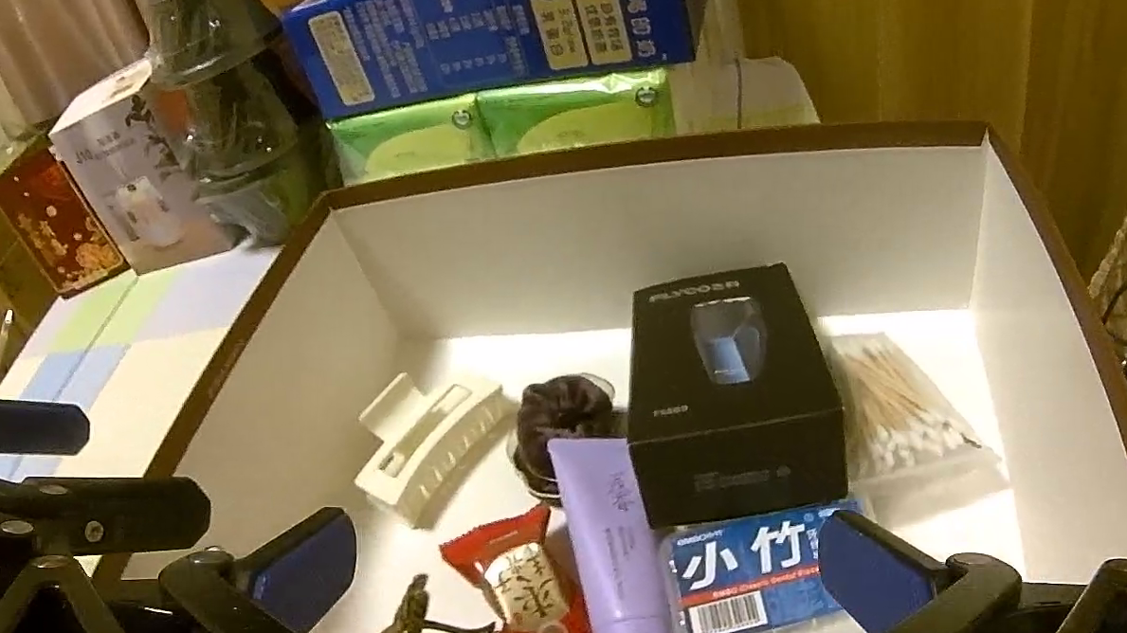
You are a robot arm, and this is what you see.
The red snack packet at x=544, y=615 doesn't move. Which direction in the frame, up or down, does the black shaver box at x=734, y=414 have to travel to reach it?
down

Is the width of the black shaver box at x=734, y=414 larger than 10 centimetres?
nope

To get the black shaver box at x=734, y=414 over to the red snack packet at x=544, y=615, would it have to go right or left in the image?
left

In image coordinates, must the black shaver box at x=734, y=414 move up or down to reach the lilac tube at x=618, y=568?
down

